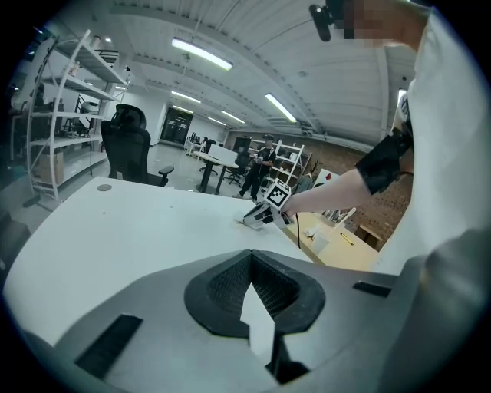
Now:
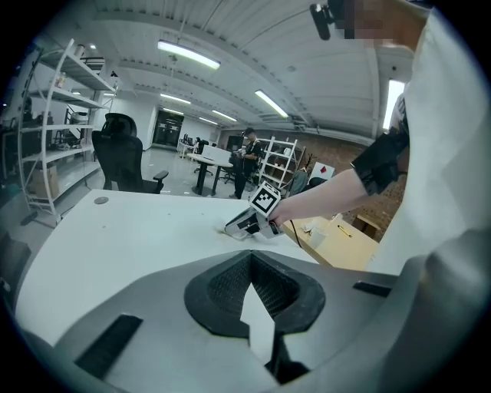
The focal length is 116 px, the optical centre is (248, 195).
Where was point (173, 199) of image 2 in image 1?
[177, 193]
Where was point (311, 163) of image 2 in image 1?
[317, 170]
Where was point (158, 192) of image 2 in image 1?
[163, 186]
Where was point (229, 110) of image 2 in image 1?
[238, 112]
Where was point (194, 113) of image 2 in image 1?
[203, 113]
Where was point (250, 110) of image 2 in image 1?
[259, 113]
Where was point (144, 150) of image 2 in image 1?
[151, 145]
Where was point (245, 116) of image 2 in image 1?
[253, 118]
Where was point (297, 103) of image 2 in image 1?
[306, 108]
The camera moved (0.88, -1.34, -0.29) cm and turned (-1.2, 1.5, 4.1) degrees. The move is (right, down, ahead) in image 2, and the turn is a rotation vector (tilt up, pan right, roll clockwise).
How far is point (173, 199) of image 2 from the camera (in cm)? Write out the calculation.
Same point in image 1: (177, 193)
Lens distortion: too large to triangulate
Estimated depth ≈ 45.1 cm
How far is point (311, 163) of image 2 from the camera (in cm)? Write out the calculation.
Same point in image 1: (317, 170)
Lens distortion: too large to triangulate
Estimated depth ≈ 333.7 cm
